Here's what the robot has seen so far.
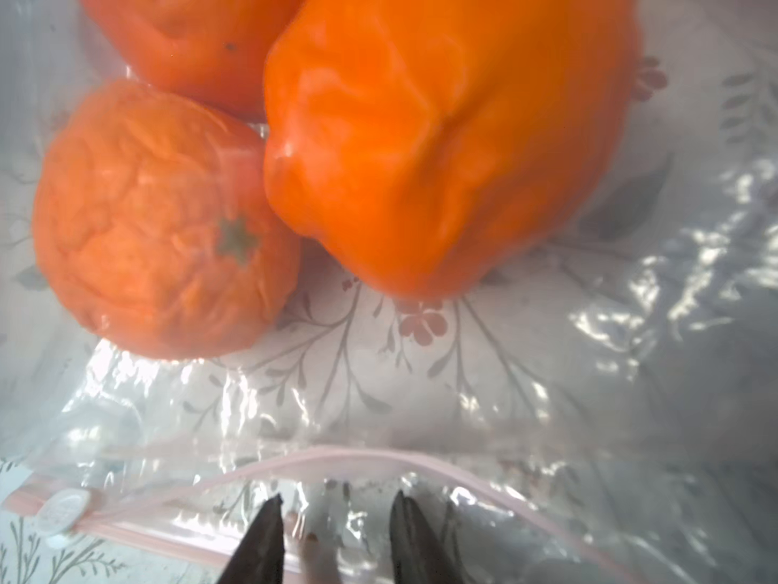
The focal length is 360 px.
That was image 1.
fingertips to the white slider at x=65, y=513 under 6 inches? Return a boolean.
true

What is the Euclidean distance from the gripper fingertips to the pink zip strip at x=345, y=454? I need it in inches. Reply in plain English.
About 0.6 inches from the pink zip strip at x=345, y=454.

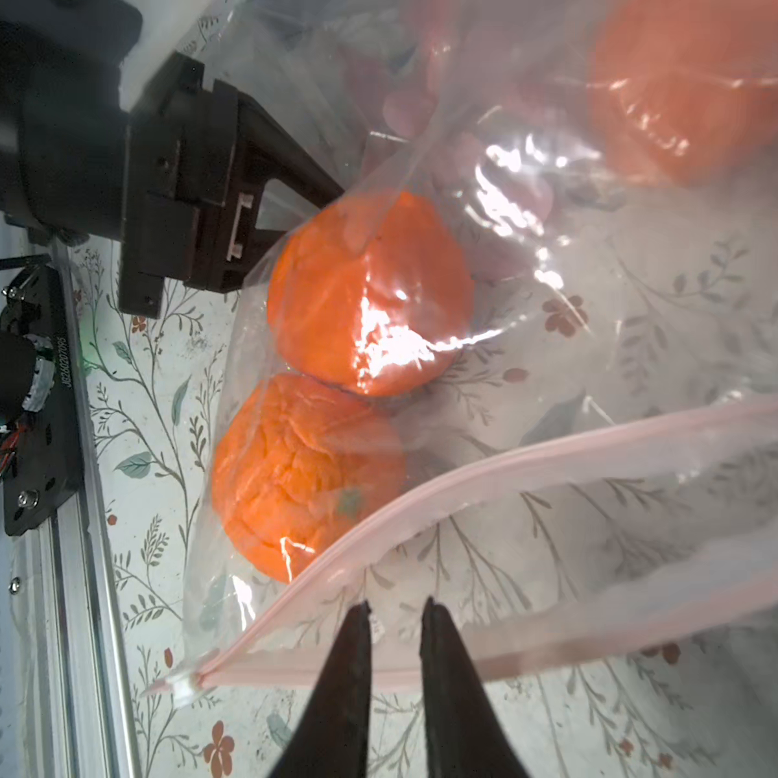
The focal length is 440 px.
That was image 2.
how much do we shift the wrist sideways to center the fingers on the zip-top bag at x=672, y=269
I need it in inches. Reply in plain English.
That's 3.8 inches to the right.

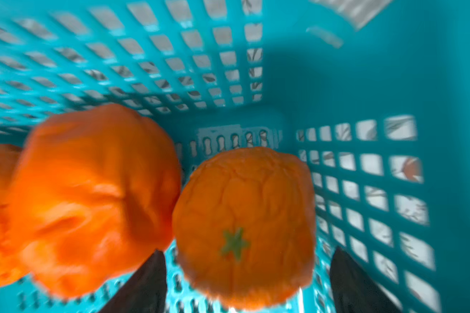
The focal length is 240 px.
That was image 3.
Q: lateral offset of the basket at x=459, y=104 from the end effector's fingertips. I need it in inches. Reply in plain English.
Something like 1.7 inches to the right.

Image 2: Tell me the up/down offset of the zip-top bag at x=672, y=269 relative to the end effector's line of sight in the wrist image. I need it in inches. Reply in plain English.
Go 2.0 inches up.

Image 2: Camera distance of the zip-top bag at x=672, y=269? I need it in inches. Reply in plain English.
That's 6.1 inches.

